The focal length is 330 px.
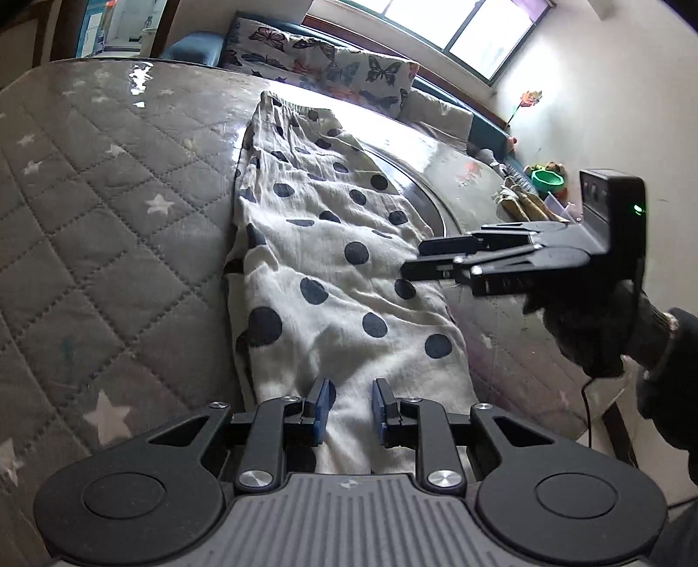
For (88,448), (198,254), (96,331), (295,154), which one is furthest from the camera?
(295,154)

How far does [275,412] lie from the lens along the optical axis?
0.092m

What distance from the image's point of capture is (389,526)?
0.158 ft

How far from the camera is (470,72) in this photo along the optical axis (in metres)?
2.456

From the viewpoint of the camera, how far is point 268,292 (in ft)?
0.566

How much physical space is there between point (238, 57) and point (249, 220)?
174.0cm

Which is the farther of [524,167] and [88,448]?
[524,167]

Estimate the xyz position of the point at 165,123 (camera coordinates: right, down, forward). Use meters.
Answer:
(-0.211, -0.209, 0.286)

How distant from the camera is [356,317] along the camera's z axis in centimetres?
20.0

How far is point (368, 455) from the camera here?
6.04 inches

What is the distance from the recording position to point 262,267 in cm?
18.5

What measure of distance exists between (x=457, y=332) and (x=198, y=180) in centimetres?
25.5

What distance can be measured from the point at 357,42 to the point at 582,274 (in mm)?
2442

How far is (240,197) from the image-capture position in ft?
0.775

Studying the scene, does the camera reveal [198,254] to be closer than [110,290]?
No

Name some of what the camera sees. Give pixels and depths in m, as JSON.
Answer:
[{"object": "butterfly-print cushions", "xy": [323, 66], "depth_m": 1.489}, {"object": "grey star-quilted table cover", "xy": [109, 210], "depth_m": 0.193}]

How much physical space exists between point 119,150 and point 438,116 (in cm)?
220.1

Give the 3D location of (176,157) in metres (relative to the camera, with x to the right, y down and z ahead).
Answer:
(-0.169, -0.145, 0.260)
